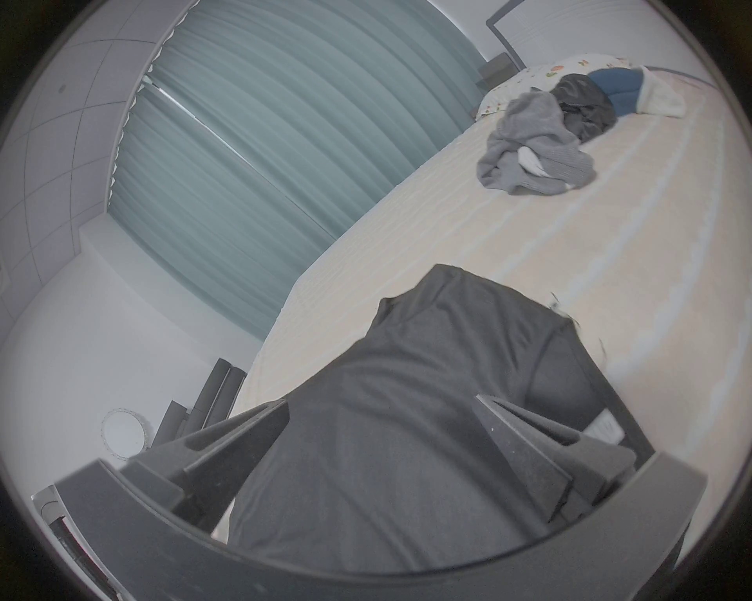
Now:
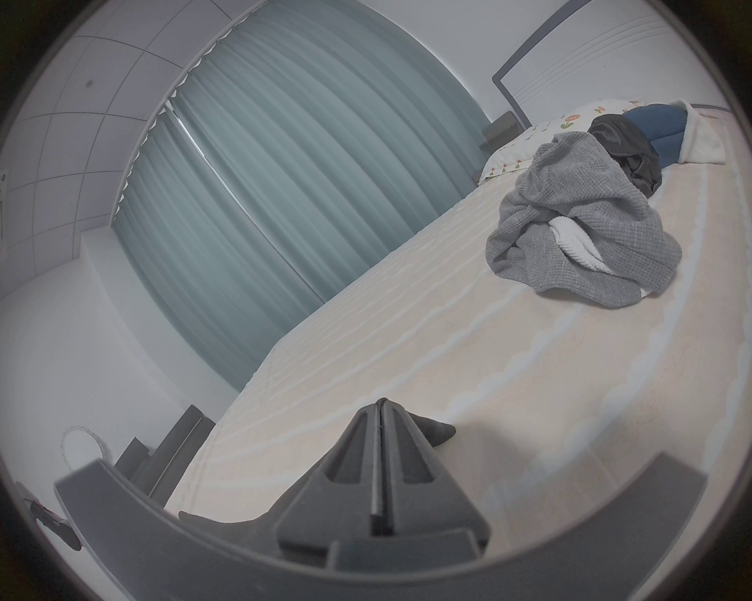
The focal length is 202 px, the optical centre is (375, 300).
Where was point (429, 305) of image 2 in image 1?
[438, 212]
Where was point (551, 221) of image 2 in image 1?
[518, 149]
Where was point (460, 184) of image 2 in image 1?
[459, 120]
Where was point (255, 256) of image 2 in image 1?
[264, 205]
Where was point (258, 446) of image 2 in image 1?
[316, 336]
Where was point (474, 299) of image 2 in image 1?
[470, 202]
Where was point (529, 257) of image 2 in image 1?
[503, 172]
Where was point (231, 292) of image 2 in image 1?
[244, 244]
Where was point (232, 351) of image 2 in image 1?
[250, 301]
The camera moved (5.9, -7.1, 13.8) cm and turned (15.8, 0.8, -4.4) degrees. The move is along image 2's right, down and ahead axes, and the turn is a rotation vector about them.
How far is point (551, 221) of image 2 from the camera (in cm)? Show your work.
In image 1: (518, 149)
Lens distortion: too large to triangulate
Depth ≈ 16.6 cm
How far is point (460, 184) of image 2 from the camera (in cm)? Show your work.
In image 1: (459, 120)
Lens distortion: too large to triangulate
Depth ≈ 116.2 cm
